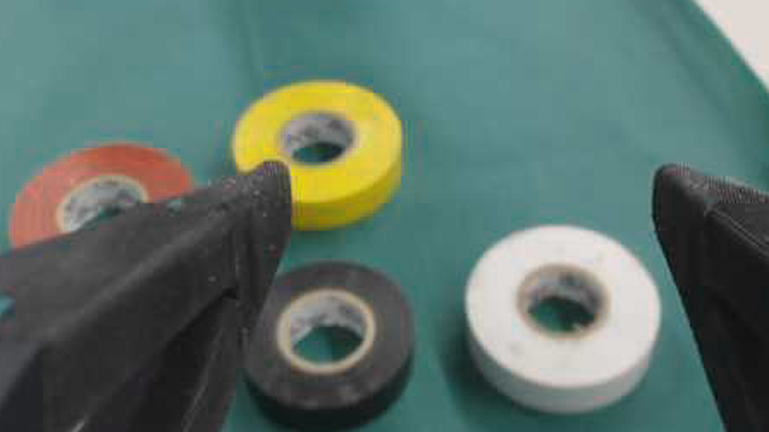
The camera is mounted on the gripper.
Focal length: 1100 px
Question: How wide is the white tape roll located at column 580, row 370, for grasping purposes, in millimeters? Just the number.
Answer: 73

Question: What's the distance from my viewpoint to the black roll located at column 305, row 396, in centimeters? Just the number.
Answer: 39.3

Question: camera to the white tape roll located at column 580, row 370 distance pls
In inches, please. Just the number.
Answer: 15.8

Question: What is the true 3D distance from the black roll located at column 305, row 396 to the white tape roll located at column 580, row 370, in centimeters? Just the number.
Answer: 10.1

